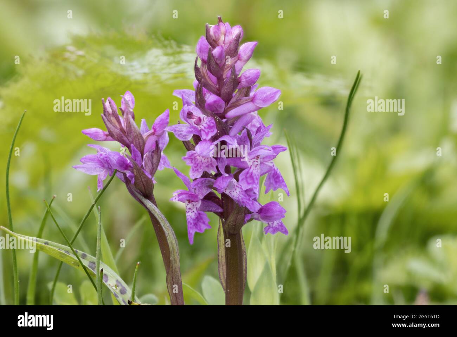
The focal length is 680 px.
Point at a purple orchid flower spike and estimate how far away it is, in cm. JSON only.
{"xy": [227, 147], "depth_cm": 22.0}
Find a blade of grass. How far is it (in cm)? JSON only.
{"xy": [323, 180], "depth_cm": 28.7}
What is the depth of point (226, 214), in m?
0.222
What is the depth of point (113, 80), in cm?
31.4
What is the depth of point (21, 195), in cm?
41.7
